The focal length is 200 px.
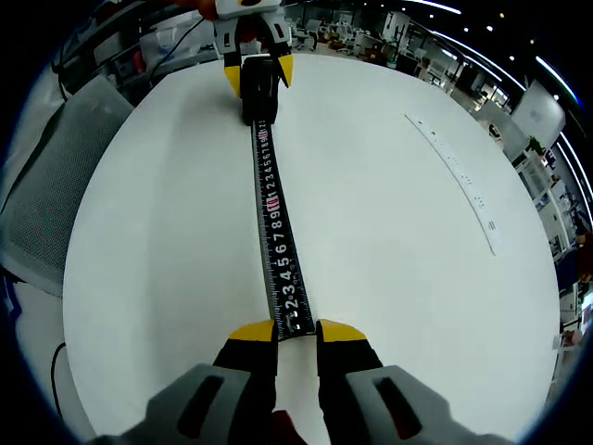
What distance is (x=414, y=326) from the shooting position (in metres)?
0.129

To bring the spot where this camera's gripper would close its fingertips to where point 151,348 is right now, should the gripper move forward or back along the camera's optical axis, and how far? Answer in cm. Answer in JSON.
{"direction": "back", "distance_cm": 2.6}

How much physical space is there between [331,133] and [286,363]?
0.810ft

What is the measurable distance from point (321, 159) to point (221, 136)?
0.412 ft

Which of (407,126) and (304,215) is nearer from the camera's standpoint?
(304,215)

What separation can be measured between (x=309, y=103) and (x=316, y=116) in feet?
0.142

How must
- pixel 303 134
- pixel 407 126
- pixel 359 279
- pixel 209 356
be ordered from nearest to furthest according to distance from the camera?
1. pixel 209 356
2. pixel 359 279
3. pixel 303 134
4. pixel 407 126

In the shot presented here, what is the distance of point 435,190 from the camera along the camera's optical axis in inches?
8.02

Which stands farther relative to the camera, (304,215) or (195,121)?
(195,121)

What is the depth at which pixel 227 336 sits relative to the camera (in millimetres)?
117

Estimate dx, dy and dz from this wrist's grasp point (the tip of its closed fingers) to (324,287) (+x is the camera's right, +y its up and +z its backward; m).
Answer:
(0.014, 0.018, -0.015)

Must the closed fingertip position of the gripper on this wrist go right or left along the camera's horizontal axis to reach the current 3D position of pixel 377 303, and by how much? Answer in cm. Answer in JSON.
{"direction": "right", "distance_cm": 5.7}

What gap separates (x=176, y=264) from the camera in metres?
0.135

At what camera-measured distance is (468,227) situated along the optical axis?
18.5 centimetres

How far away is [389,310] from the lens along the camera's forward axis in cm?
13.5

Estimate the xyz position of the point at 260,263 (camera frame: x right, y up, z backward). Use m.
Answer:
(-0.030, -0.026, -0.144)

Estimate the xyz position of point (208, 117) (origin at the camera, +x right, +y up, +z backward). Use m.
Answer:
(-0.134, 0.163, -0.229)

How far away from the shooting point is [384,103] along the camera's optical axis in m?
0.307

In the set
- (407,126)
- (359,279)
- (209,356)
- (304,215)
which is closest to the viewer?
(209,356)

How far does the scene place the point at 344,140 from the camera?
0.222m

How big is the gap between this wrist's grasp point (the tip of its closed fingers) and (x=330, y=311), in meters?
0.019

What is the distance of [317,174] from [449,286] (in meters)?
0.178

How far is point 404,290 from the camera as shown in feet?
0.470

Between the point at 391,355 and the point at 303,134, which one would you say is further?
the point at 303,134

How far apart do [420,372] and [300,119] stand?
31.6 centimetres

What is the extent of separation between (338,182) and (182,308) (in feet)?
0.589

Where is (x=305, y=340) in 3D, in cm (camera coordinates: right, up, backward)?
(0.4, -7.8, -12.1)
